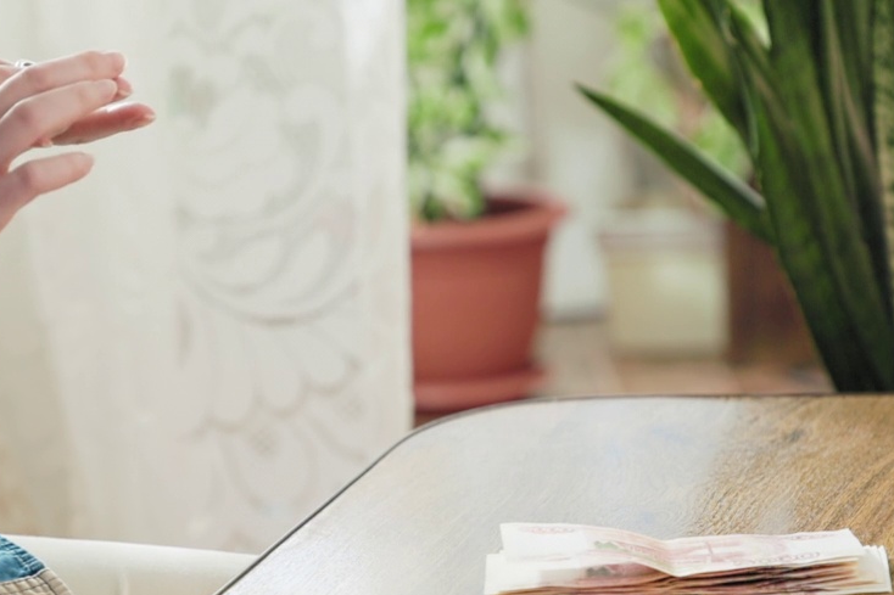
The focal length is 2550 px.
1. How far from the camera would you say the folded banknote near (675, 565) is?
~1.029 m
